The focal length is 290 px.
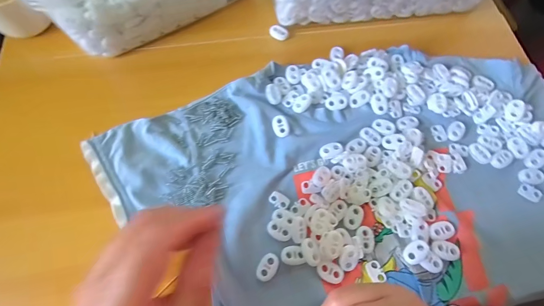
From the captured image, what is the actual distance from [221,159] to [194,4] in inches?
7.18

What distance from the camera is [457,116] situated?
0.960ft

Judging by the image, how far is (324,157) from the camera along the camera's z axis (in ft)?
0.901

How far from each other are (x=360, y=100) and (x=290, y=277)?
0.185m

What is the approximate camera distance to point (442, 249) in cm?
24.2

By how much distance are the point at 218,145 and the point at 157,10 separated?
158 mm

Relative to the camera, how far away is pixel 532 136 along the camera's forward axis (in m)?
0.278

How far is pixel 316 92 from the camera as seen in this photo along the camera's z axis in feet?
0.987

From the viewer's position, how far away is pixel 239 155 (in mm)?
277

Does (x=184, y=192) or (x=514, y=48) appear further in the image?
(x=514, y=48)

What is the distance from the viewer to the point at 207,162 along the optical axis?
270mm

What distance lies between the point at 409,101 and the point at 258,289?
0.772ft

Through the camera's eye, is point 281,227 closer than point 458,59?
Yes

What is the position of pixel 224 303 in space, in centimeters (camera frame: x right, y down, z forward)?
(-3.7, 11.9, 22.5)

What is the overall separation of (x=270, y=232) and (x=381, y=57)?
8.61 inches

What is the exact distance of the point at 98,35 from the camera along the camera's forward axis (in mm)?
289

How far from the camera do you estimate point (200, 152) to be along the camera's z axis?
27.6cm

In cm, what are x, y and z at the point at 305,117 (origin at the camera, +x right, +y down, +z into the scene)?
(3.4, -3.7, 29.3)

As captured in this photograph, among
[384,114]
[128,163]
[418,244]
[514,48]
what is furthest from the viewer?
[514,48]

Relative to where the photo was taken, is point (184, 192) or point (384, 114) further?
point (384, 114)

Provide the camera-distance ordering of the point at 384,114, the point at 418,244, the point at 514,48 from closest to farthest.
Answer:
the point at 418,244, the point at 384,114, the point at 514,48

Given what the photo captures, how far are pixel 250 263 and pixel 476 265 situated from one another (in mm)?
190

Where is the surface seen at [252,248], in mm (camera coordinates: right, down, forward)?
(-16, 82, 246)
